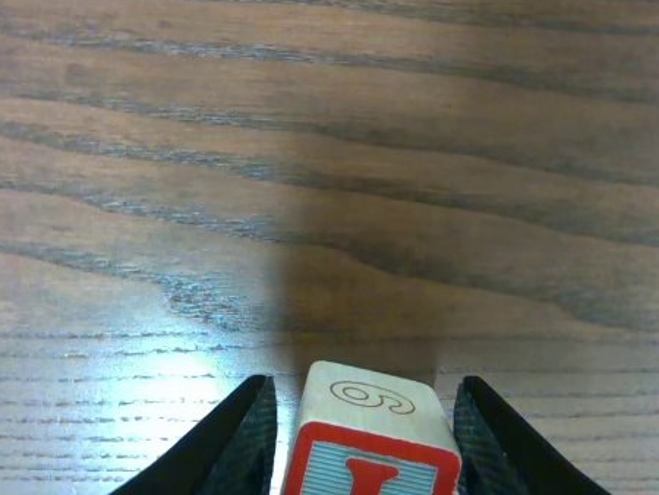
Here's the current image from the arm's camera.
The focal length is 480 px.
Seen from the wrist camera, the cube is offset from the fingertips by 0.3 centimeters right.
The cube is at a depth of 8.1 centimeters.
